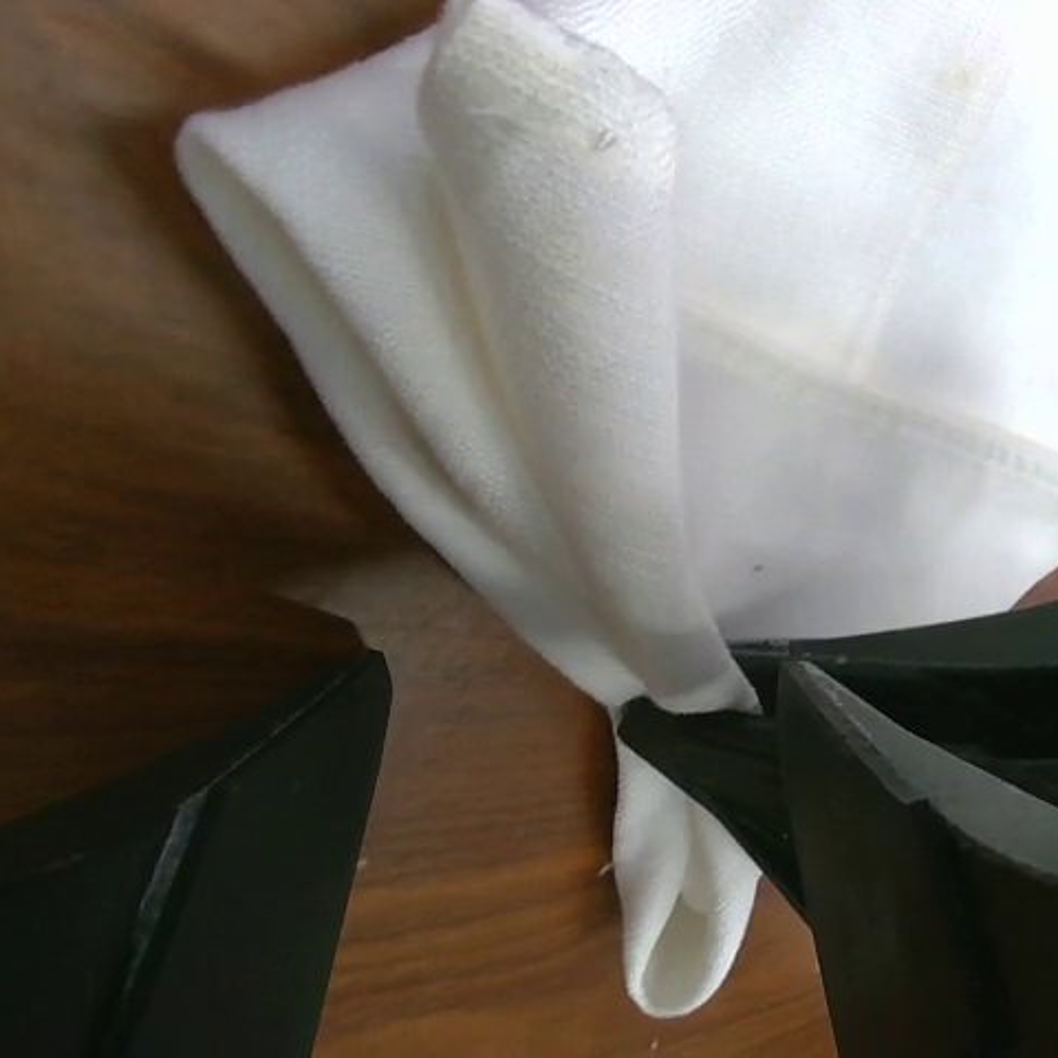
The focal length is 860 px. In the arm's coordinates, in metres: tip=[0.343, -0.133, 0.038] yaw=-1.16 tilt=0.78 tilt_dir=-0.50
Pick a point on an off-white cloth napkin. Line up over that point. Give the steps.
Off-white cloth napkin: pixel (724, 318)
Going straight down, the gripper lands at: (533, 644)
Gap right in the image ≈ 0.053 m
Gap up in the image ≈ 0.053 m
Image right, in the arm's axes = (cos(yaw), sin(yaw)) = (cos(-1.16), sin(-1.16)) = (0.399, -0.917)
Image up, in the arm's axes = (-sin(yaw), cos(yaw)) = (0.917, 0.399)
Move = gap right × image right + gap up × image up = 0.053 × (0.399, -0.917) + 0.053 × (0.917, 0.399) = (0.070, -0.027) m
Goal = tip + move = (0.343, -0.133) + (0.070, -0.027) = (0.413, -0.160) m
Length of the move = √(0.070² + (-0.027)²) = 0.075 m
Already lined up (within 0.02 m)? 0.075 ≥ 0.02, so no
